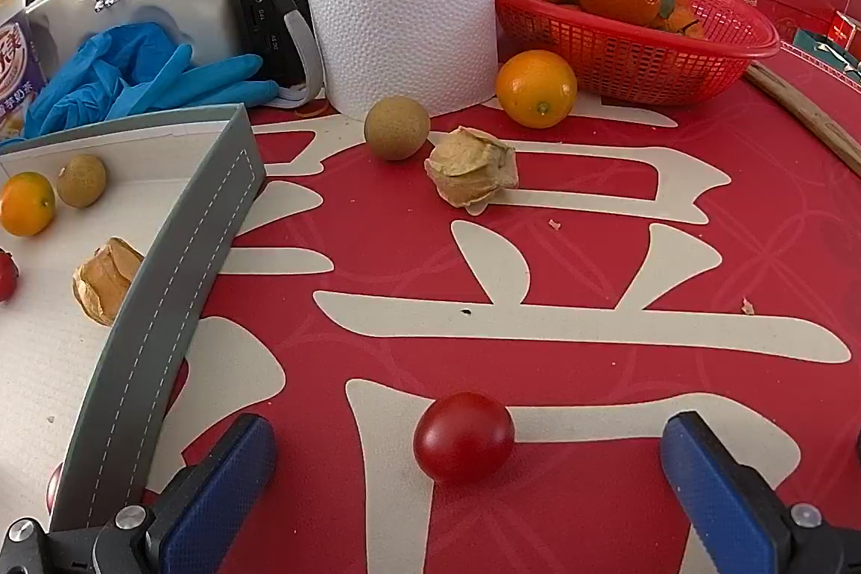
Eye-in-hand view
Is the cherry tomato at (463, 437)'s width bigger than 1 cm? Yes.
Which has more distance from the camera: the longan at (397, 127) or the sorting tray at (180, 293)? The longan.
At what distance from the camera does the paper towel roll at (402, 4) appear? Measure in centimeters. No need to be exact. 15 cm.
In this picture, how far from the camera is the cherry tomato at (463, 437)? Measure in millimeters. 95 mm.
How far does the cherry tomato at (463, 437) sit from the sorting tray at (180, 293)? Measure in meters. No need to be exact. 0.10 m.
